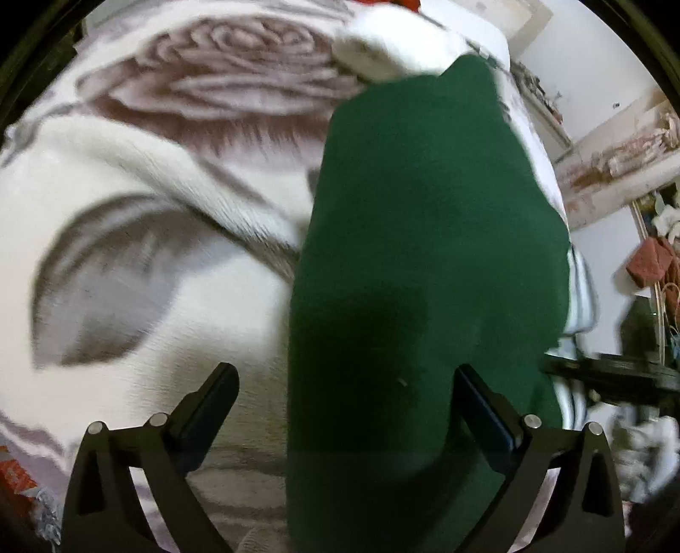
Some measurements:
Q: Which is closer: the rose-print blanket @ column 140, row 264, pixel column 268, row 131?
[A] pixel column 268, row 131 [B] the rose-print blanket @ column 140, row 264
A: B
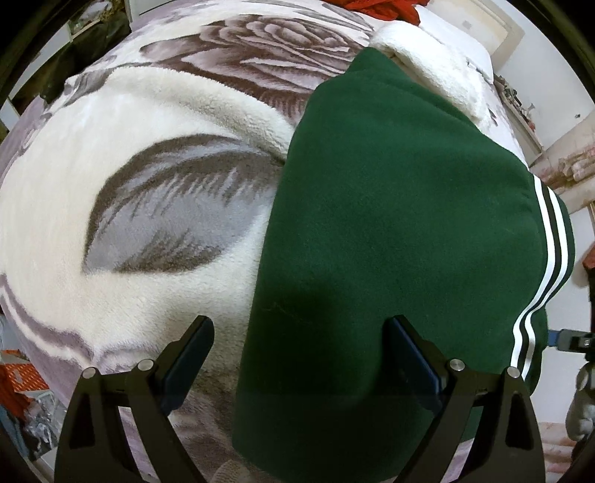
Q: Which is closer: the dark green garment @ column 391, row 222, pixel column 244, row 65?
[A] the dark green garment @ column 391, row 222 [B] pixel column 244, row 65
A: A
